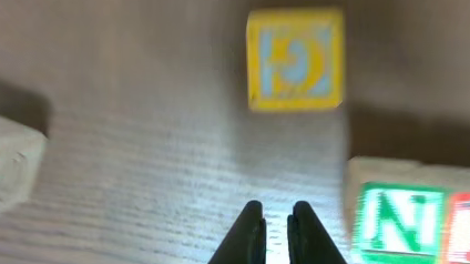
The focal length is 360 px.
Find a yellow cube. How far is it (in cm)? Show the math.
Pixel: (295, 37)
Edges: (295, 10), (295, 110)
Span in pixels = 110 - 10 = 100 px
True span ~ 3.2 cm
Depth = focal length * true span / span in pixels = 360 * 3.2 / 100 = 11.5 cm
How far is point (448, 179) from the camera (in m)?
0.13
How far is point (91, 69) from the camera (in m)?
0.15
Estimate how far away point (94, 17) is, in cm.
14.9
